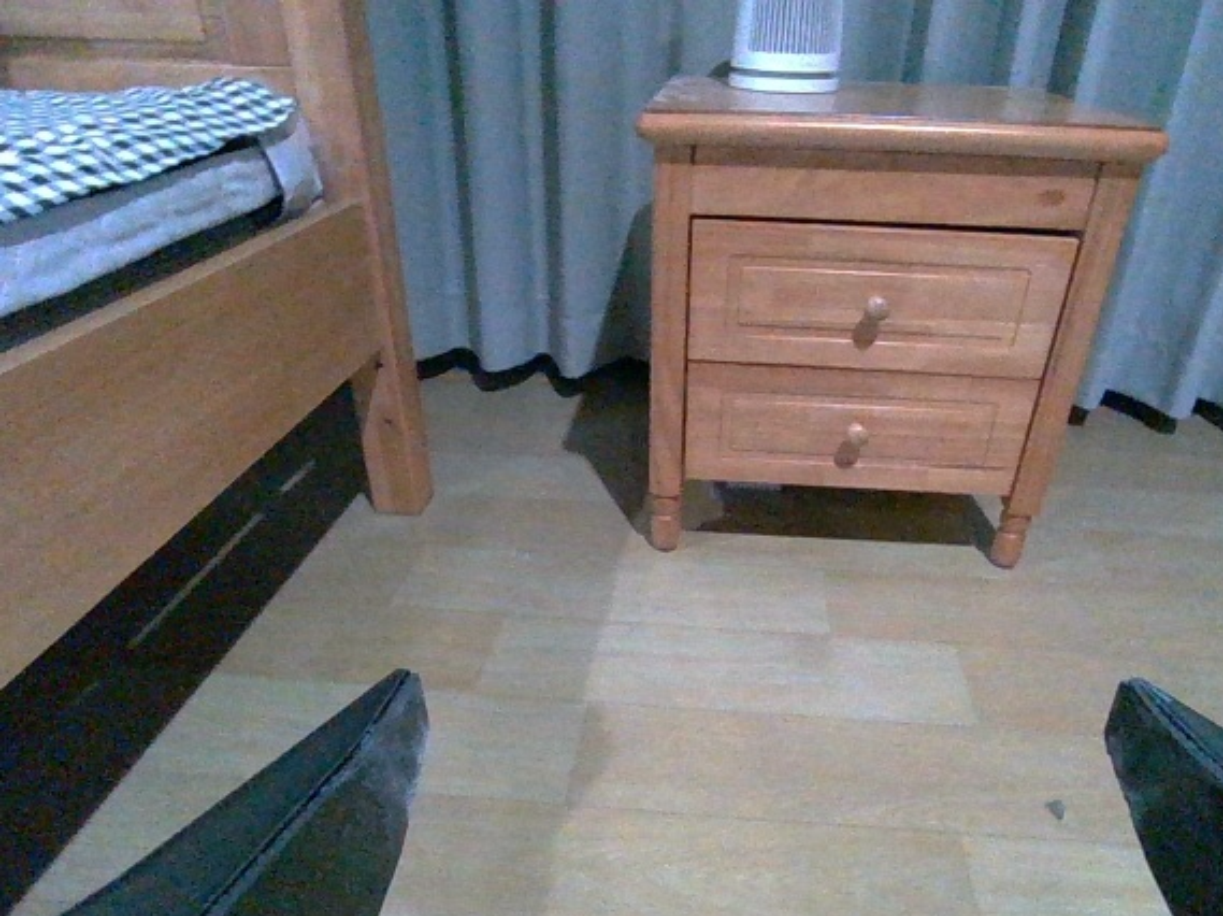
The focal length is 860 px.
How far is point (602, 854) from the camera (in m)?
0.663
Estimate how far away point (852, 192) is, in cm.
78.4
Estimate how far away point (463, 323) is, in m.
1.309
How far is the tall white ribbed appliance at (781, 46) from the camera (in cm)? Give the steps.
Physical size ≈ 10.4 cm
Edges: (734, 46), (839, 46)
Size in pixels = 839 − 734 = 105 px
Depth = focal length × physical size / size in pixels = 860 × 10.4 / 105 = 85.2 cm
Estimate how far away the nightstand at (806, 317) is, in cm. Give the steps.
Physical size ≈ 43.5 cm
Edges: (651, 310), (1093, 332)
Size in pixels = √((1093 − 651)² + (332 − 310)²) = 443 px
Depth = focal length × physical size / size in pixels = 860 × 43.5 / 443 = 84.4 cm
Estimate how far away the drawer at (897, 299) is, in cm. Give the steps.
Physical size ≈ 36.1 cm
Edges: (691, 288), (1061, 308)
Size in pixels = √((1061 − 691)² + (308 − 288)²) = 371 px
Depth = focal length × physical size / size in pixels = 860 × 36.1 / 371 = 83.7 cm
